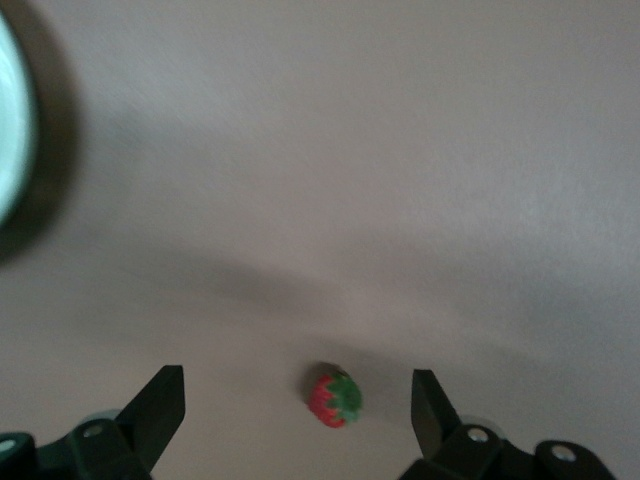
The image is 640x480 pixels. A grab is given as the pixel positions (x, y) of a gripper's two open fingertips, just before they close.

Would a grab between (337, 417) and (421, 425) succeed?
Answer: No

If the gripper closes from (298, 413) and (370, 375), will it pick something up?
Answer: Yes

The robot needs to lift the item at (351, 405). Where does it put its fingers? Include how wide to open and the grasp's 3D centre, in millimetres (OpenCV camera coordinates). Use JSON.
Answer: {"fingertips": [[293, 392], [378, 395]], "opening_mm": 53, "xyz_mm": [8, 94, 242]}

